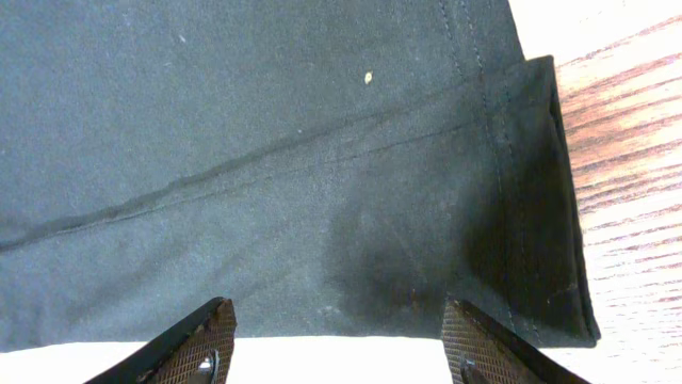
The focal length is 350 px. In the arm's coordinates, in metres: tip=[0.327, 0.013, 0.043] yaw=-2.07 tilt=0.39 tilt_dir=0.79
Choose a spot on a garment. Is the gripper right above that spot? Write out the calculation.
Garment: pixel (299, 188)
Spot straight below the gripper: (385, 238)
Error right in the image ≈ -0.039 m
Error up in the image ≈ 0.017 m
Image right, in the arm's axes = (cos(yaw), sin(yaw)) = (cos(-2.07), sin(-2.07)) = (-0.479, -0.878)
Image up, in the arm's axes = (-sin(yaw), cos(yaw)) = (0.878, -0.479)
Move = error right × image right + error up × image up = -0.039 × (-0.479, -0.878) + 0.017 × (0.878, -0.479) = (0.034, 0.026) m
Target = tip + move = (0.327, 0.013) + (0.034, 0.026) = (0.361, 0.039) m
Length of the move = √(0.034² + 0.026²) = 0.043 m
Lined up (within 0.02 m)? 0.043 ≥ 0.02, so no
